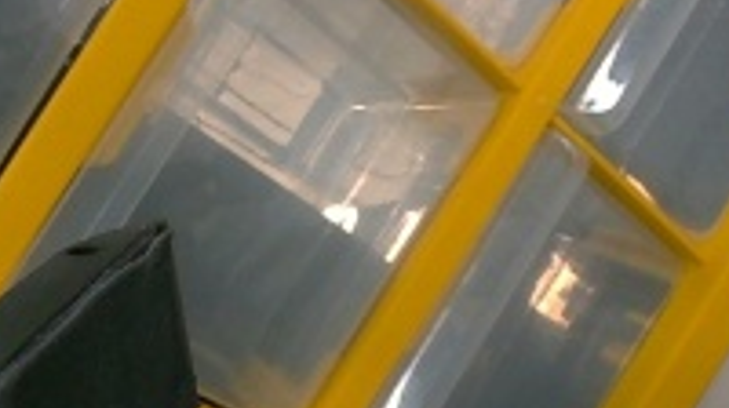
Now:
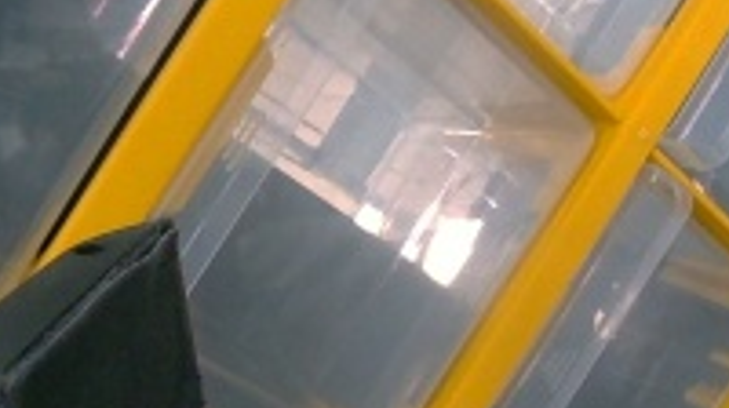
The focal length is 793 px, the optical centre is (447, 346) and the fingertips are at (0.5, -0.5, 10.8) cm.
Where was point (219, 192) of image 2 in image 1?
[140, 147]
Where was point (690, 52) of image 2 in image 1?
[586, 27]
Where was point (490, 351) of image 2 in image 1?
[403, 300]
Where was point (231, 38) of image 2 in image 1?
[153, 7]
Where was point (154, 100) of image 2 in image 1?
[83, 63]
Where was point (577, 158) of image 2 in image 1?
[482, 124]
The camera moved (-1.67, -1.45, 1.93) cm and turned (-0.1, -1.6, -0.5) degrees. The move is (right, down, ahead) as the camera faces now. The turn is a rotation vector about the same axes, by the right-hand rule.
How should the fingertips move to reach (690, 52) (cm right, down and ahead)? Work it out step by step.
Same point in image 1: (586, 27)
Lens distortion: small
With the camera's turn undone = (586, 27) rotated by (0.1, 1.6, 0.5) degrees = (612, 25)
Shift in x = 612 − 690 = -78 px
Pixels from centre = 612 − 447 = 165 px
Depth = (focal length × move right − pixels from centre × move ahead) / shift = (793 × (-1.67) − 165 × 1.93) / (-78) = (-1324.31 − 318.45) / (-78) = -1642.76 / (-78) = 21.1 cm
Right of the camera = (x − centre x) × depth / focal length = (690 − 447) × 21.1 / 793 = 6.5 cm
Down from the camera = (y − centre y) × depth / focal length = (52 − 346) × 21.1 / 793 = -7.8 cm
Offset = (right, down, depth) − fingertips = (6.5, -7.8, 21.1) − (0.5, -0.5, 10.8) = (6.0, -7.3, 10.3) cm
Between the fingers? no
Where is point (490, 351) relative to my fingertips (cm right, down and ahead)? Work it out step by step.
Same point in image 1: (403, 300)
Lens distortion: small
With the camera's turn undone = (403, 300) rotated by (0.1, 1.6, 0.5) degrees = (426, 298)
Shift in x = 426 − 490 = -64 px
Pixels from centre = 426 − 447 = -21 px
Depth = (focal length × move right − pixels from centre × move ahead) / shift = (793 × (-1.67) − (-21) × 1.93) / (-64) = (-1324.31 − (-40.53)) / (-64) = -1283.78 / (-64) = 20.1 cm
Right of the camera = (x − centre x) × depth / focal length = (490 − 447) × 20.1 / 793 = 1.1 cm
Down from the camera = (y − centre y) × depth / focal length = (351 − 346) × 20.1 / 793 = 0.1 cm
Offset = (right, down, depth) − fingertips = (1.1, 0.1, 20.1) − (0.5, -0.5, 10.8) = (0.6, 0.6, 9.3) cm
Between the fingers? no
